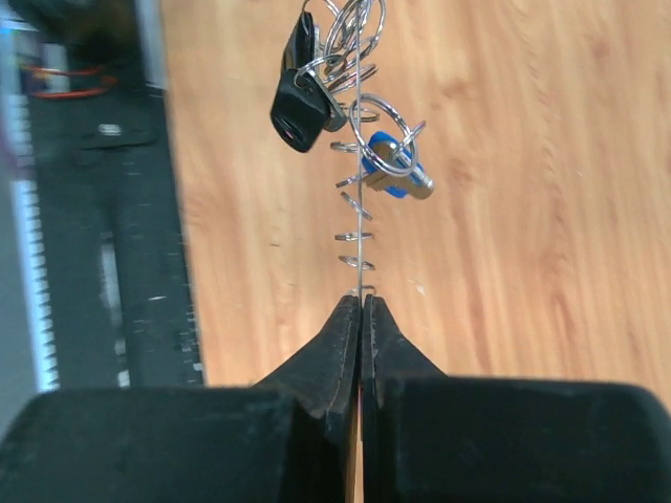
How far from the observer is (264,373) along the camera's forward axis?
41.8 centimetres

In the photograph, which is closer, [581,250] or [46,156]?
[46,156]

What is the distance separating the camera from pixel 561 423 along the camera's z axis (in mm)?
31

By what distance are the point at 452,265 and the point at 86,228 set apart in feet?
1.111

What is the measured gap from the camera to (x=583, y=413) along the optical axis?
32 millimetres

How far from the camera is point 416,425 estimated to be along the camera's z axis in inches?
1.26

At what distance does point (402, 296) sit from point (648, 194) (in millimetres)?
307

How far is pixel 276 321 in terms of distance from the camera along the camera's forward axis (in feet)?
1.387

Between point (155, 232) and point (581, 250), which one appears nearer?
point (155, 232)

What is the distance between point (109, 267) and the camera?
0.403 metres

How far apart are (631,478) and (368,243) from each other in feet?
1.344

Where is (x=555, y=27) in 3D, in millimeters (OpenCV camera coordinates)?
(242, -246, 476)

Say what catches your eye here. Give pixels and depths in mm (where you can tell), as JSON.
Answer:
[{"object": "keyring", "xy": [356, 237]}, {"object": "black-headed key", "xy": [294, 99], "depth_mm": 156}, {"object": "small blue tag", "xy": [380, 137]}]

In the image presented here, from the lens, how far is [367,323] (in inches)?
4.40

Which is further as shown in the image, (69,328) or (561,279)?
(561,279)

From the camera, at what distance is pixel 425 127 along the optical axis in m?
0.451

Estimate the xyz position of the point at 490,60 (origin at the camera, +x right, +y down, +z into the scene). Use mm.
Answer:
(164, -203, 464)

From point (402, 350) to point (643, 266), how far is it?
50.1cm
